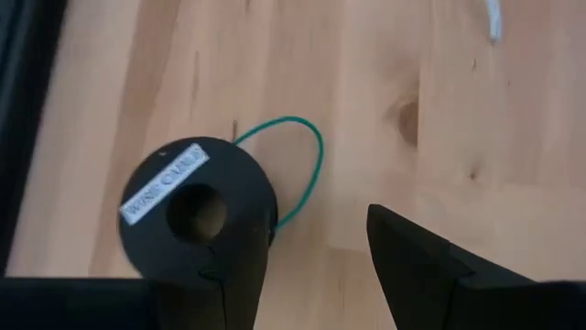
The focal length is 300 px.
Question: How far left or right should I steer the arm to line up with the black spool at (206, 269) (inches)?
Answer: 1.1 in to the left.

